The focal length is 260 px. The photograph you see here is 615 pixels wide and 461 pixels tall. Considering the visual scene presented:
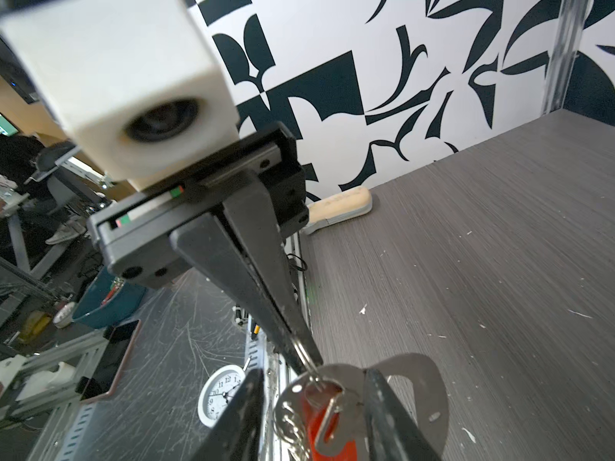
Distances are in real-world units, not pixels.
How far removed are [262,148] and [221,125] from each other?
0.204 feet

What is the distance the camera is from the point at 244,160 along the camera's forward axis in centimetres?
12.7

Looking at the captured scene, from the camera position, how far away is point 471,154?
24.94 inches

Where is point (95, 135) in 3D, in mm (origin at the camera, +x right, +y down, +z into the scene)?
(-39, -17, 49)

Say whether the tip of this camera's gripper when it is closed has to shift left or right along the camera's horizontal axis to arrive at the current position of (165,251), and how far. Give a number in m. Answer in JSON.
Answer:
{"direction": "left", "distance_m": 0.065}

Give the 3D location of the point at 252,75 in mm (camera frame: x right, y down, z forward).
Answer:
(-121, -320, 575)

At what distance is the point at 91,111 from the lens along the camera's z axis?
45mm

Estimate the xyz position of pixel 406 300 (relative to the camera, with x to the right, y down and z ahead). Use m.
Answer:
(0.170, 0.114, 0.435)

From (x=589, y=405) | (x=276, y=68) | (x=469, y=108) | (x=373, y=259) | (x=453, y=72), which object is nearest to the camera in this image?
(x=589, y=405)

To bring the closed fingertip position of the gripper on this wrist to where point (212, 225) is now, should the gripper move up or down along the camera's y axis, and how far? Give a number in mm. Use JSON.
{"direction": "up", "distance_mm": 53}

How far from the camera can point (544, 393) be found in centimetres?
29.4

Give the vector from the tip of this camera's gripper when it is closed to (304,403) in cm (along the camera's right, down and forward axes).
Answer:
(-0.3, 1.6, 1.3)

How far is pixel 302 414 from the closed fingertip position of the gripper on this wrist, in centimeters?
2.5

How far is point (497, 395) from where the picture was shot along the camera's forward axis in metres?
0.308

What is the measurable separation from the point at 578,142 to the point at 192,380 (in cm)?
90.5

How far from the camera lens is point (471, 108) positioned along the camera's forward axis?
66.5 centimetres

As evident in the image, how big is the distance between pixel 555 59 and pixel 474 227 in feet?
1.584

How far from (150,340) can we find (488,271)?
0.702 m

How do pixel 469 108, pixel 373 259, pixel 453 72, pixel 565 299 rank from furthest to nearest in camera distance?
pixel 469 108, pixel 453 72, pixel 373 259, pixel 565 299

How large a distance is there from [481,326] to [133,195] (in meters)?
0.438

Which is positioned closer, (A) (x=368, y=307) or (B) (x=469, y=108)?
(A) (x=368, y=307)

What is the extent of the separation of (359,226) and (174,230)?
0.527m

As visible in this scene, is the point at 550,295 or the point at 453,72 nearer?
the point at 550,295

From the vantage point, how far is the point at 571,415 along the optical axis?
0.898 ft

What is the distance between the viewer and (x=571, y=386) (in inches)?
11.38

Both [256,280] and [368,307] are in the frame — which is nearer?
[256,280]

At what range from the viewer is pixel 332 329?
45.1cm
